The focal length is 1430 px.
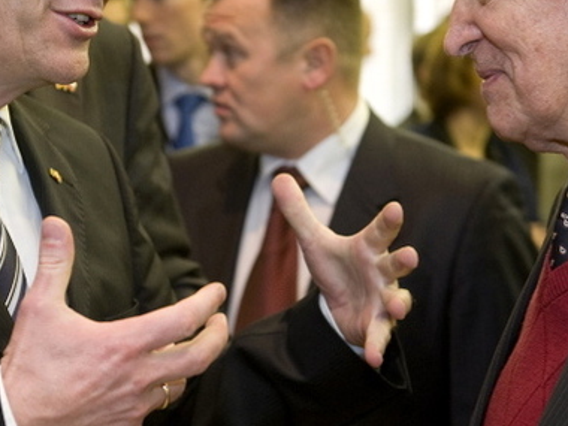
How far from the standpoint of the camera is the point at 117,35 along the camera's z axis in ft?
9.27

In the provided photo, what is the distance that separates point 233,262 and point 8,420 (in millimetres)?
1976

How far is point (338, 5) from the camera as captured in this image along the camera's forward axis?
3.81 metres

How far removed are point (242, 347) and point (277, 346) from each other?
0.07 meters

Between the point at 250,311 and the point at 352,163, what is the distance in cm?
42

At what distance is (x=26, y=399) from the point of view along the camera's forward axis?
4.94 feet

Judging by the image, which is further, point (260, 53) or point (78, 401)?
point (260, 53)

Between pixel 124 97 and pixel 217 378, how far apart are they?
0.84 meters

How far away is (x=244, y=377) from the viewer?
2.12 meters

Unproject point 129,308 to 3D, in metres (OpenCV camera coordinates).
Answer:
(-0.22, 0.14, 2.05)

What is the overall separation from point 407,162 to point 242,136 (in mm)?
474

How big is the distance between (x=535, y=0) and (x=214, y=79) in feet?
6.50

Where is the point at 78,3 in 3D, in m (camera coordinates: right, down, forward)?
(-0.27, -0.28, 1.89)

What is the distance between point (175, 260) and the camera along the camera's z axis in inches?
97.0

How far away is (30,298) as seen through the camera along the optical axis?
1.51 metres

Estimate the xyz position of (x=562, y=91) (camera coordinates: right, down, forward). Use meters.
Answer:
(0.34, -0.15, 1.78)

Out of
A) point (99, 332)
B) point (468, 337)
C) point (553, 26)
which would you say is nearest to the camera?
point (99, 332)

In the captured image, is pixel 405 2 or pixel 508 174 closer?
pixel 508 174

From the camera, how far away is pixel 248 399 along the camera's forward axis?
2108 mm

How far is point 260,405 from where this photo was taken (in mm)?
2105

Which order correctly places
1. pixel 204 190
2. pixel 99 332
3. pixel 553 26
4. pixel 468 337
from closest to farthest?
1. pixel 99 332
2. pixel 553 26
3. pixel 468 337
4. pixel 204 190

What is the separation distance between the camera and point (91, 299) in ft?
6.38

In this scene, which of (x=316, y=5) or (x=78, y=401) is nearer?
(x=78, y=401)
